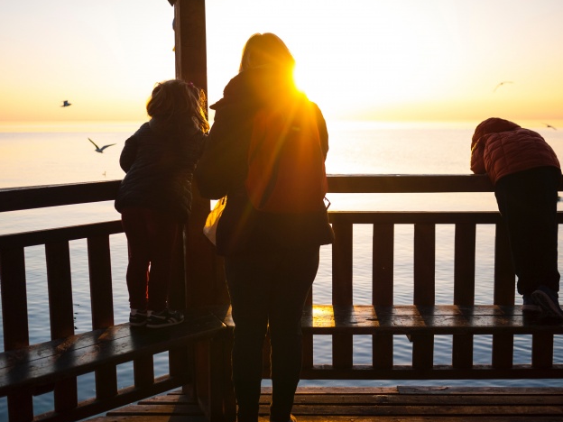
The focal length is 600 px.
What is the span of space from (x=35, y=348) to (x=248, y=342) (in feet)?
3.54

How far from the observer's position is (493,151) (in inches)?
127

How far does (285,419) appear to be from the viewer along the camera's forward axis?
8.50 feet

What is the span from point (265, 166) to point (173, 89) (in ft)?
2.89

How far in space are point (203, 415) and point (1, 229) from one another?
21.5 metres

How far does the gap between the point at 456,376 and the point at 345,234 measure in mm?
1073

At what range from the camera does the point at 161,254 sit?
2.97 meters

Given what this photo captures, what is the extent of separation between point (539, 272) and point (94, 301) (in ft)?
7.51

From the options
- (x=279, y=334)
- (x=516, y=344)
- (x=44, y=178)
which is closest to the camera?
(x=279, y=334)

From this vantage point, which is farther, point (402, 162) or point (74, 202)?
point (402, 162)

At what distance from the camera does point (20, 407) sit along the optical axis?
2.91 meters

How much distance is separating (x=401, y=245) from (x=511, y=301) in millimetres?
15736

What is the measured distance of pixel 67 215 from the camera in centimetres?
2667

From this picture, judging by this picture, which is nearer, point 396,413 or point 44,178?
point 396,413

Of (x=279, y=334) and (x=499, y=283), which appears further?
(x=499, y=283)

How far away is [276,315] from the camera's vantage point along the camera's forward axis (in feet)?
7.96

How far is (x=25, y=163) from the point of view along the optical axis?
69294mm

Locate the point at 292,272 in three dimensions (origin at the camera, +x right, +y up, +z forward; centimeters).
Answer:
(4, -24, 235)

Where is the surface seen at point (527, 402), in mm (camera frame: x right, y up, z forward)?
(1401, -1093, 3467)

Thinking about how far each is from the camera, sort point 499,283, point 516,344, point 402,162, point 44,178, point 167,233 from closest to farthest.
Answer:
point 167,233 < point 499,283 < point 516,344 < point 44,178 < point 402,162

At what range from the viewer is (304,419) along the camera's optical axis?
3176 millimetres

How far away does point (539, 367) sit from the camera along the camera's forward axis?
3.60m

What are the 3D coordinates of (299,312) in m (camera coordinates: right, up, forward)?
(0.07, -0.41, 2.45)
